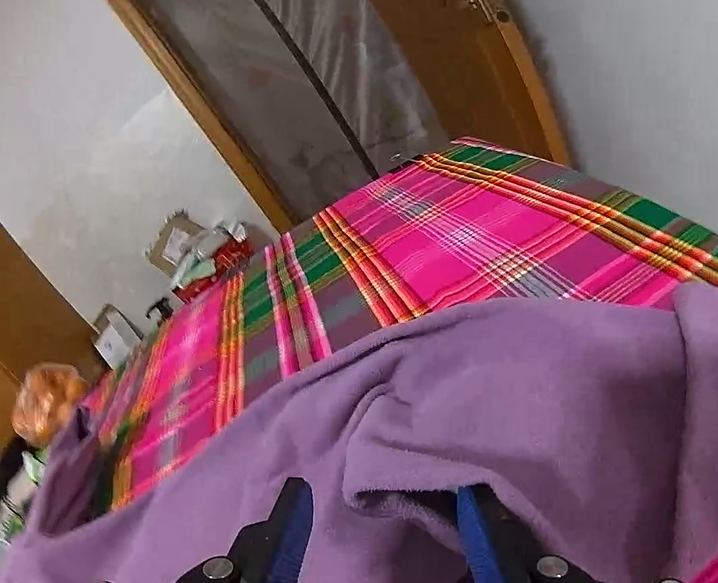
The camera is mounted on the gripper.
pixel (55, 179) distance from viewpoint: 133.7 centimeters
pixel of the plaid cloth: (459, 242)
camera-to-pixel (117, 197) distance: 144.0 centimeters
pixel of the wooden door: (459, 38)
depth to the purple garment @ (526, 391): 14.1 centimeters
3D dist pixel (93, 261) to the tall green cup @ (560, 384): Tall green cup not found
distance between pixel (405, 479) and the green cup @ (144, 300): Not in view
